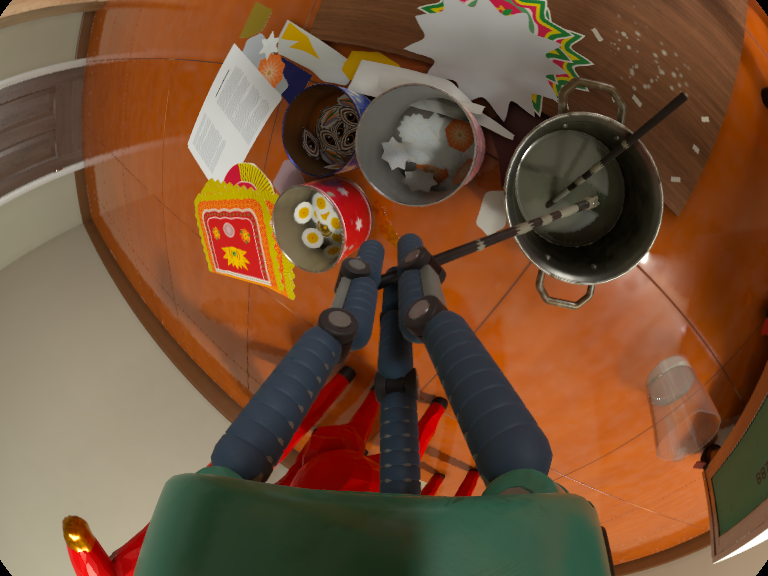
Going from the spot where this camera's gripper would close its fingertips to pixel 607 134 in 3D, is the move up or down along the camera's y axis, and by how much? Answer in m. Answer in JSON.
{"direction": "up", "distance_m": 0.138}

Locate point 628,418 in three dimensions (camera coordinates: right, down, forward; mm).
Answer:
(495, 264, 379)

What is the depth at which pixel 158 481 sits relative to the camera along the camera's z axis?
0.741 metres

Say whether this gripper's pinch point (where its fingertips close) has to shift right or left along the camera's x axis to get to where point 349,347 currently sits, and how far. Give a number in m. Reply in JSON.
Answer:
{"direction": "left", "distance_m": 0.018}

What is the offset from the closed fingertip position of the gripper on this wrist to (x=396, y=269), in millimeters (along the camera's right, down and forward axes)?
(2, 2, -4)

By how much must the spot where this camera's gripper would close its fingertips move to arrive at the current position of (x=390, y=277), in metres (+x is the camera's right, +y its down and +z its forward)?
(-0.001, 0.007, -0.008)

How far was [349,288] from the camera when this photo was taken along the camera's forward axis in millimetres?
124

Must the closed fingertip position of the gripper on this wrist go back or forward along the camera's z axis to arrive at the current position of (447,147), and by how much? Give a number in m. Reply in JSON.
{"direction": "forward", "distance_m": 0.166}

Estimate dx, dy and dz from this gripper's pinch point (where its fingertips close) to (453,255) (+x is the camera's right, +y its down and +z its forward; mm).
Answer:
(37, -7, 2)

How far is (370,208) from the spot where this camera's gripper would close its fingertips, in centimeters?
28.1

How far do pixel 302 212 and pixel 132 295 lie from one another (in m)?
1.683

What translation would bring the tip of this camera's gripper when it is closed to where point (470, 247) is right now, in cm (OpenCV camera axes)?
(4.9, -1.2, 0.5)

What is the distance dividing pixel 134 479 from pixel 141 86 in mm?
1544

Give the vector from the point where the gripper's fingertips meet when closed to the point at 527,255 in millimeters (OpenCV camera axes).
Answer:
(135, -19, 86)

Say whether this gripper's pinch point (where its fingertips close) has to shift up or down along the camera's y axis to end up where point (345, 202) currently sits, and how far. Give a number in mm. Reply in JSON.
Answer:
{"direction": "up", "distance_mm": 104}

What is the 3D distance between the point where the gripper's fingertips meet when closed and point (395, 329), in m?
0.049

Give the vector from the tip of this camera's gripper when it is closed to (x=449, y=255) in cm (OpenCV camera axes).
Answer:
(3.5, -0.7, 0.1)

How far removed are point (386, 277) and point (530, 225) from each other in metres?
0.117

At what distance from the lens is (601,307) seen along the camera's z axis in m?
0.335

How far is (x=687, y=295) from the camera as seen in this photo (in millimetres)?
252
